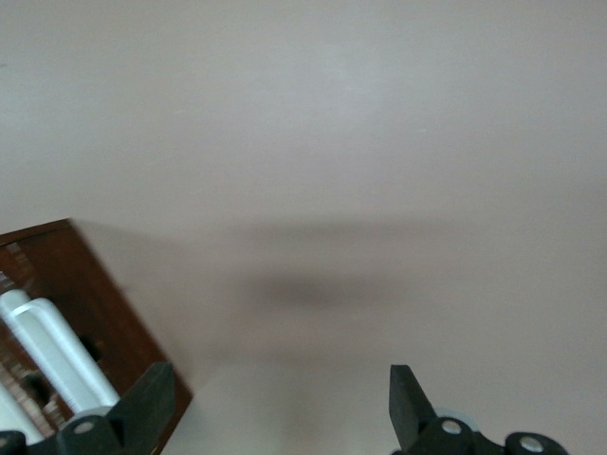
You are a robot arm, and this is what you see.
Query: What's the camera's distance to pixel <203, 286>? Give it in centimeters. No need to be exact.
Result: 58 cm
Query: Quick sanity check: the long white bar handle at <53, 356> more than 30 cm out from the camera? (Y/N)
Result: Y
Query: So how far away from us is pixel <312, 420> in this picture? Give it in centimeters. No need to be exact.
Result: 64 cm
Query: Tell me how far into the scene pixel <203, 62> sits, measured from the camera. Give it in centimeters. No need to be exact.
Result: 49 cm
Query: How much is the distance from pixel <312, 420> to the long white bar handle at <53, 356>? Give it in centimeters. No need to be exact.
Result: 41 cm
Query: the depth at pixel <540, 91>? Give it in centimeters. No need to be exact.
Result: 47 cm
